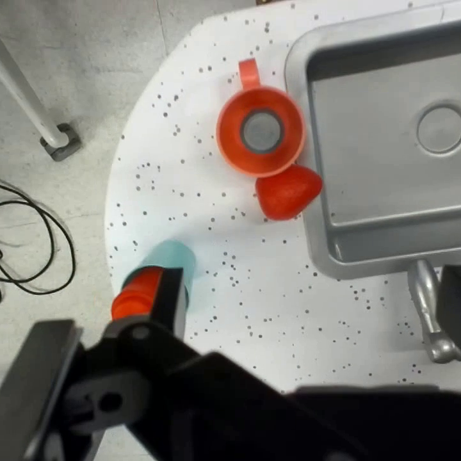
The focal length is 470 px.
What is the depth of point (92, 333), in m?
1.082
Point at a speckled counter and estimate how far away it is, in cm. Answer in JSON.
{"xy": [248, 269], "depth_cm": 38.2}
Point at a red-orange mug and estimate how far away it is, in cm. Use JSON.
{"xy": [233, 146], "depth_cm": 31.2}
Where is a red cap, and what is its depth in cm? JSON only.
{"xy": [138, 295], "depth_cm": 29.9}
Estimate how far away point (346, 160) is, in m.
0.409
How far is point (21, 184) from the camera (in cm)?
99.4
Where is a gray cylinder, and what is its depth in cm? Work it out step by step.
Pixel: (262, 132)
Edge pixels: (261, 110), (261, 153)
Size in the image = 153 - 110 = 43 px
Actual size: about 2.6 cm
Distance = focal length * actual size / size in the image = 470 * 2.6 / 43 = 28.4 cm
